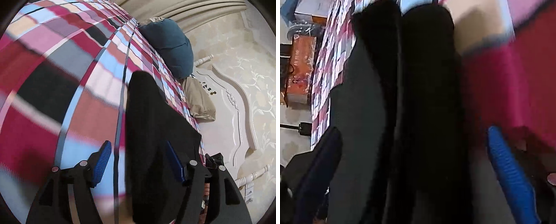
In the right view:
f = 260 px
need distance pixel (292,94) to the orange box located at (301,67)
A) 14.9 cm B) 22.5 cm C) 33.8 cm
B
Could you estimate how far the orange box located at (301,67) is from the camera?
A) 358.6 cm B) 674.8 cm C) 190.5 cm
C
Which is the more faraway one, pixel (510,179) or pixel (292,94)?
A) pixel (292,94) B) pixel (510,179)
A
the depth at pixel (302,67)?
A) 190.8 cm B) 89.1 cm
A
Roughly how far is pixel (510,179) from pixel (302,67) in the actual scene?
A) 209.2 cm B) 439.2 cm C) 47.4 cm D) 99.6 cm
A
